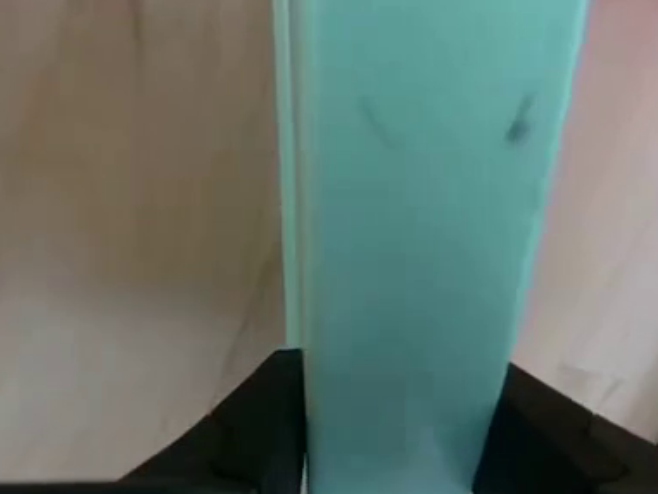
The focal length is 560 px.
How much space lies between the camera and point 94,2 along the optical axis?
91 millimetres

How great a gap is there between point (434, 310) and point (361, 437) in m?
0.025

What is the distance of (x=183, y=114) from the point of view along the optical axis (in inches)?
3.99

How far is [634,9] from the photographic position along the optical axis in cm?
12.8

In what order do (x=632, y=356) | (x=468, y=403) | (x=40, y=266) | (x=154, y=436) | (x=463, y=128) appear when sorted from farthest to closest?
(x=632, y=356) → (x=154, y=436) → (x=40, y=266) → (x=468, y=403) → (x=463, y=128)

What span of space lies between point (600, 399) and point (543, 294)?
0.052m

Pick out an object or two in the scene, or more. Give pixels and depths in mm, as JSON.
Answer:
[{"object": "mint-green stapler", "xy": [427, 251], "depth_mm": 62}]

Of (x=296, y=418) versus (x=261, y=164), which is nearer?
(x=296, y=418)

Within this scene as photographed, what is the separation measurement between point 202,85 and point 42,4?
1.08 inches

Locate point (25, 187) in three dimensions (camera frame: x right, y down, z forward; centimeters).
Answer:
(-5.2, -1.0, 9.6)

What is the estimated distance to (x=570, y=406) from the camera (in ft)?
0.248

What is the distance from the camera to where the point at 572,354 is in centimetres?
16.3

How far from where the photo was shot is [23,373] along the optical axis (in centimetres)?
10.7

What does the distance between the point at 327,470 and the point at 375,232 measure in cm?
4.3

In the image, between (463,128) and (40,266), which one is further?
(40,266)

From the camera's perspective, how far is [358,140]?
5.5 centimetres

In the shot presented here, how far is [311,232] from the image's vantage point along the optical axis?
6.1 centimetres

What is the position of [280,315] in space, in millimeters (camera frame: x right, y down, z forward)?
(-11, 15, 123)
